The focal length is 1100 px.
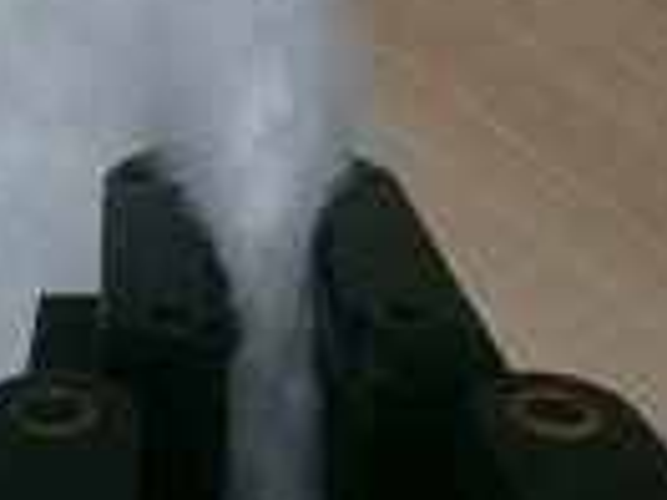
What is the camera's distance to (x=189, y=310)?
83 millimetres

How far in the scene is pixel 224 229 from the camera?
10.2 centimetres

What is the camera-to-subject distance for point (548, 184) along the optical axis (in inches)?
6.74

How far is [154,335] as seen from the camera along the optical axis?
0.262 feet

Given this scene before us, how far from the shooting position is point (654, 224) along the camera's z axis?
17.1 cm

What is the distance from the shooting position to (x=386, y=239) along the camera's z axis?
95 millimetres

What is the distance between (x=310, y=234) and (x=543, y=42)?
0.088 meters

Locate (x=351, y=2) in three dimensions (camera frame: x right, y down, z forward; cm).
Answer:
(0.2, -3.9, 17.5)

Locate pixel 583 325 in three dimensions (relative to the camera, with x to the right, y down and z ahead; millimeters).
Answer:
(35, 10, 167)

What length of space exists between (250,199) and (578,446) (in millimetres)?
43

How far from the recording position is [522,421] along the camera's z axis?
7.5 cm

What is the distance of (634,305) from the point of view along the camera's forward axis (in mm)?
168

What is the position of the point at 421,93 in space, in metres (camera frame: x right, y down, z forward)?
(0.013, -0.024, 0.173)

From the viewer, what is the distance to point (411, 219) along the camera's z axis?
99mm
